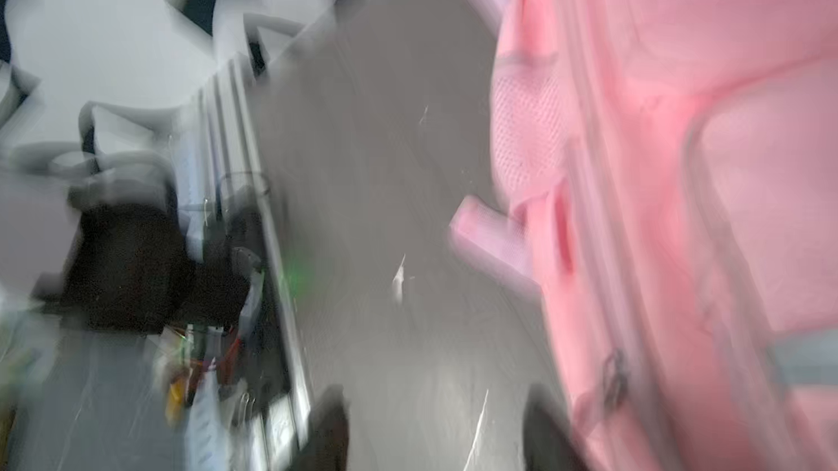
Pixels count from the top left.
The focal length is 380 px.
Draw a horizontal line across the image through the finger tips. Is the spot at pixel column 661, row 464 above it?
No.
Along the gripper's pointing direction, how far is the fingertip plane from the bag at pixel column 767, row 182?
Looks like 3.5 centimetres.
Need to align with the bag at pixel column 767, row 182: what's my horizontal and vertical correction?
The offset is 9.5 centimetres to the right and 4.4 centimetres up.
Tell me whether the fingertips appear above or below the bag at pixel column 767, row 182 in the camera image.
In the camera image, the fingertips are below the bag at pixel column 767, row 182.
